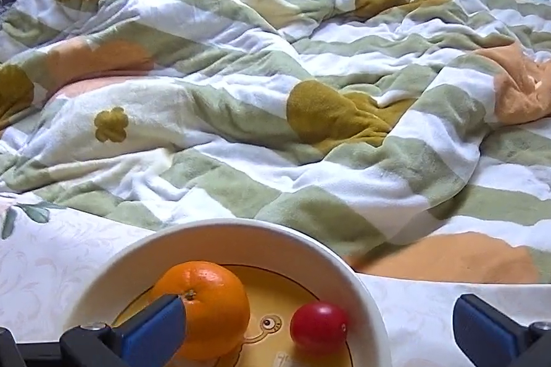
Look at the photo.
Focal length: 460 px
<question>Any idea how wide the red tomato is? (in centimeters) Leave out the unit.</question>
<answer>3.1</answer>
